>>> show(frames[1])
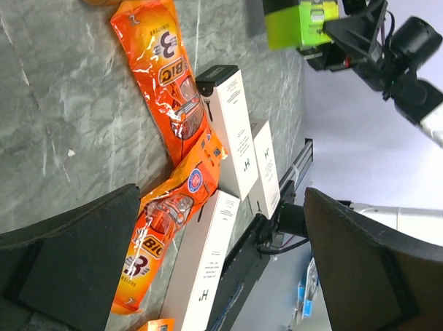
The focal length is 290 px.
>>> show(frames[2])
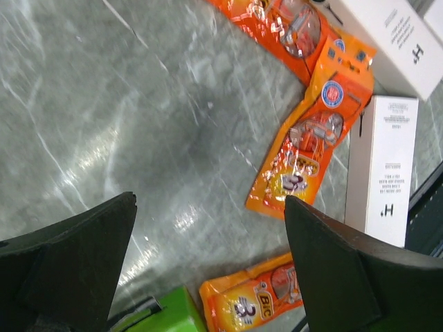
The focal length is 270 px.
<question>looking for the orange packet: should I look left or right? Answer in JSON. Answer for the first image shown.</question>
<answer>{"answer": "left"}</answer>
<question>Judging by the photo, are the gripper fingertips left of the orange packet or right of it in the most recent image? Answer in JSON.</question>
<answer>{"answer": "left"}</answer>
